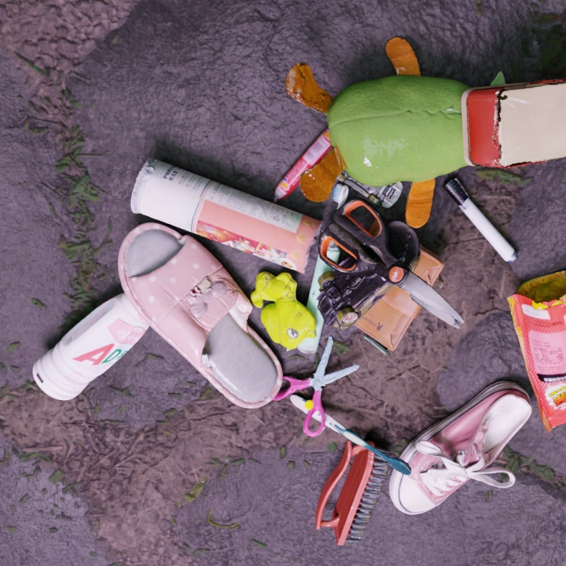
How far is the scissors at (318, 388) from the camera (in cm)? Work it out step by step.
Edge pixels: (273, 400), (333, 344)
Actual size across the view ~ 10.7 cm
Size in pixels = sqrt((333 - 273)**2 + (400 - 344)**2) = 82 px
Focal length ~ 720 px
Depth = focal length * actual size / size in pixels = 720 * 10.7 / 82 = 94.0 cm
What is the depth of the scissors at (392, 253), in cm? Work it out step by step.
Edge pixels: (322, 318), (462, 319)
Actual size across the view ~ 15.6 cm
Size in pixels = sqrt((462 - 322)**2 + (319 - 318)**2) = 140 px
Depth = focal length * actual size / size in pixels = 720 * 15.6 / 140 = 80.2 cm
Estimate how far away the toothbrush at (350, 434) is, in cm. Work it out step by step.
Edge pixels: (290, 396), (409, 474)
Actual size across the view ~ 18.7 cm
Size in pixels = sqrt((409 - 290)**2 + (474 - 396)**2) = 142 px
Depth = focal length * actual size / size in pixels = 720 * 18.7 / 142 = 94.8 cm
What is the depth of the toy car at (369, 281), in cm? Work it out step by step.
Edge pixels: (322, 318), (413, 230)
Actual size across the view ~ 15.0 cm
Size in pixels = sqrt((413 - 322)**2 + (318 - 230)**2) = 127 px
Depth = focal length * actual size / size in pixels = 720 * 15.0 / 127 = 85.0 cm
